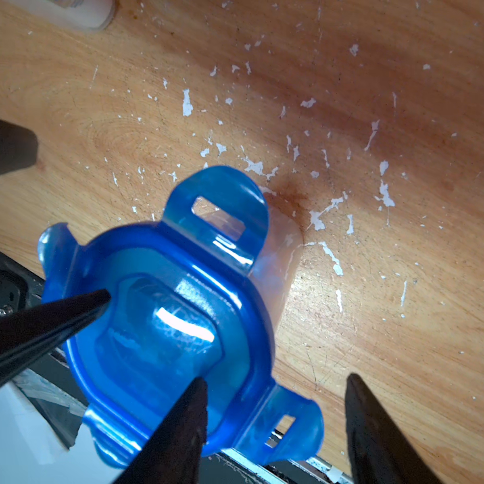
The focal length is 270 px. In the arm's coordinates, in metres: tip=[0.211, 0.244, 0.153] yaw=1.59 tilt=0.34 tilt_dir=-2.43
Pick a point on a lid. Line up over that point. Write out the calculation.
Lid: pixel (167, 318)
Where the gripper would land: (279, 390)
Error right in the image ≈ -0.040 m
Error up in the image ≈ 0.023 m
Image right, in the arm's axes = (cos(yaw), sin(yaw)) = (cos(1.59), sin(1.59)) = (-0.019, 1.000)
Image up, in the arm's axes = (-sin(yaw), cos(yaw)) = (-1.000, -0.019)
Move = error right * image right + error up * image up = -0.040 * (-0.019, 1.000) + 0.023 * (-1.000, -0.019) = (-0.022, -0.040) m
Goal = tip + move = (0.211, 0.244) + (-0.022, -0.040) = (0.189, 0.204) m
Distance to move = sqrt((-0.022)^2 + (-0.040)^2) = 0.046 m
Lined up to begin with (within 0.02 m)? 0.046 >= 0.02, so no
